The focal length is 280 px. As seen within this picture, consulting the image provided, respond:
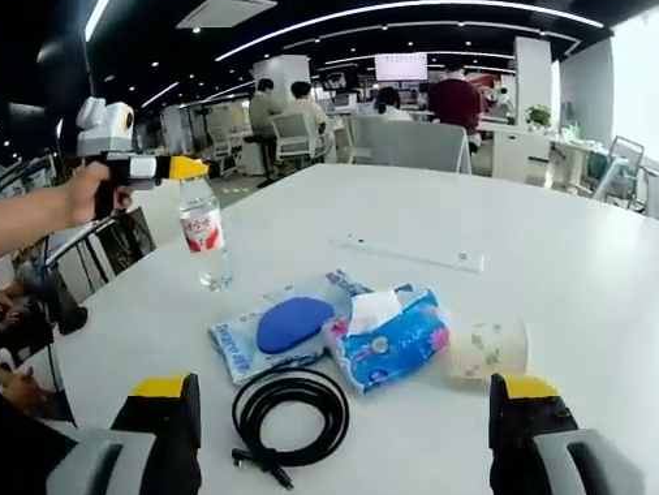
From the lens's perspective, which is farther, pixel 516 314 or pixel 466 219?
pixel 466 219

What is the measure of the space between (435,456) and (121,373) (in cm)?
43.7

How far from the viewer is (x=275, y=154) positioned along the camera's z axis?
11.878ft

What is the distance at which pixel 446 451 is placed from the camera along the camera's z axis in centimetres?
19.2

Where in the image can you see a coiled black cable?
(287, 413)

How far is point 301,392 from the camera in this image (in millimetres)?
272

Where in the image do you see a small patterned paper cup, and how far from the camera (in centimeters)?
[486,348], 23.0 centimeters

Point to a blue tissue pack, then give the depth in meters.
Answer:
(390, 336), 0.288 meters

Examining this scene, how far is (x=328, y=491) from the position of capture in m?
0.176

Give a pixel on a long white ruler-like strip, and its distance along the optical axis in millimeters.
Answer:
(409, 252), 503 millimeters

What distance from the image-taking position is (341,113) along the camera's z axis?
3642mm

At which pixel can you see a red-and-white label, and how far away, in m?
(205, 232), 0.326 m

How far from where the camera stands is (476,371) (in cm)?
23.3

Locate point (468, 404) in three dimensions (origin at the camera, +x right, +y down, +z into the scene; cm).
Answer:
(14.6, 16.5, 23.2)

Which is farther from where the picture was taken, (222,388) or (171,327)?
(171,327)

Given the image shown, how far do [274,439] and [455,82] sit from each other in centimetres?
287.7

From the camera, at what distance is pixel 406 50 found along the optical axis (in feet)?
15.084

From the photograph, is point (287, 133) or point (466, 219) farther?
point (287, 133)

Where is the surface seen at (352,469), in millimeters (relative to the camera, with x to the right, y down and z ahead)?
(19, 204, 194)

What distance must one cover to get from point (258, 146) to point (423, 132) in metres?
3.520

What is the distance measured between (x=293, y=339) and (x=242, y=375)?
8.2 cm

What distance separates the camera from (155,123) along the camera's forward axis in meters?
4.843
